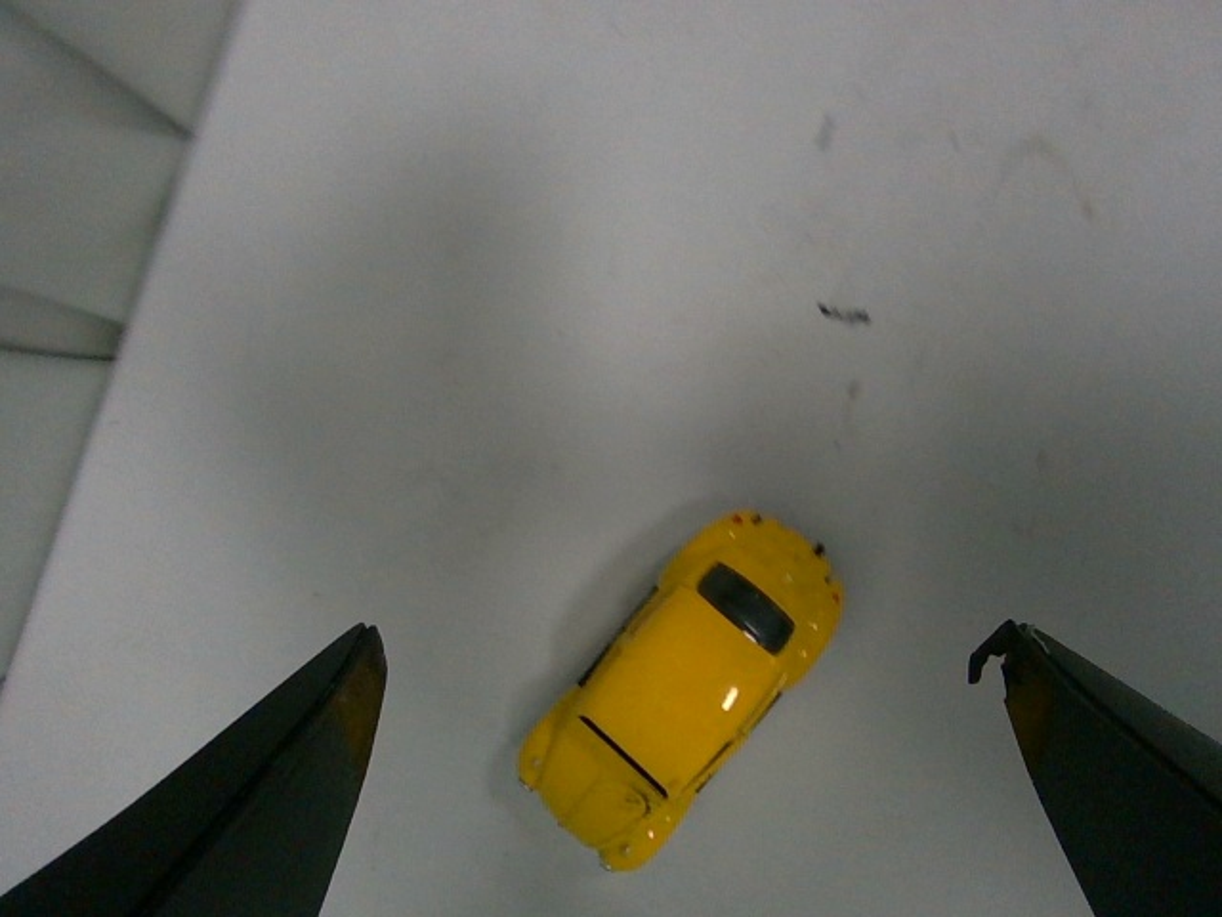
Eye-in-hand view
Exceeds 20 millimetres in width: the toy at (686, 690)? yes
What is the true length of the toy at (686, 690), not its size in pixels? 97 millimetres or so.
